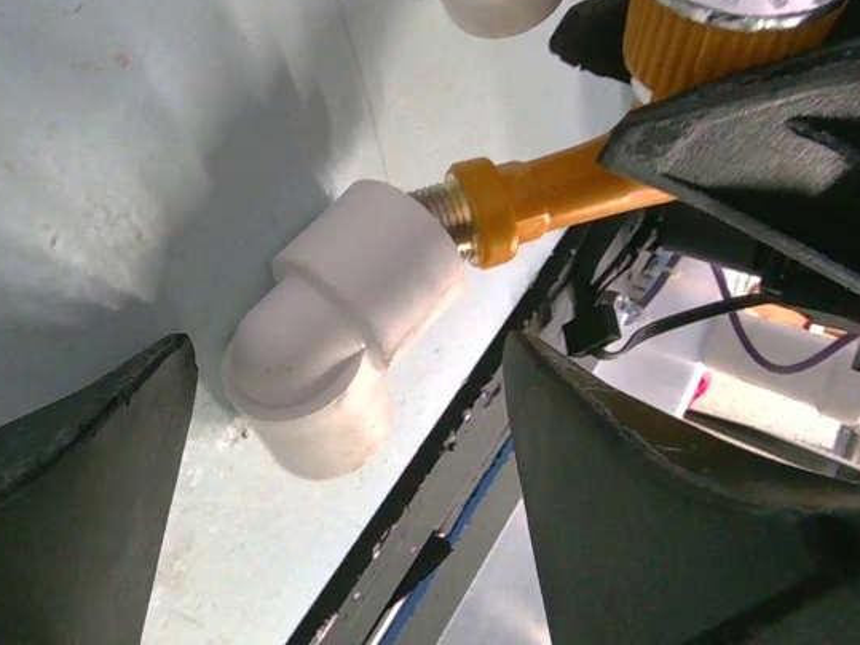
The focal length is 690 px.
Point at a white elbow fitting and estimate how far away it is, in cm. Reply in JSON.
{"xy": [370, 269], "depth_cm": 15.0}
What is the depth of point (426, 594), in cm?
31.2
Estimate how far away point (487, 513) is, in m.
0.342
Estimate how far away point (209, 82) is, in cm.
13.6
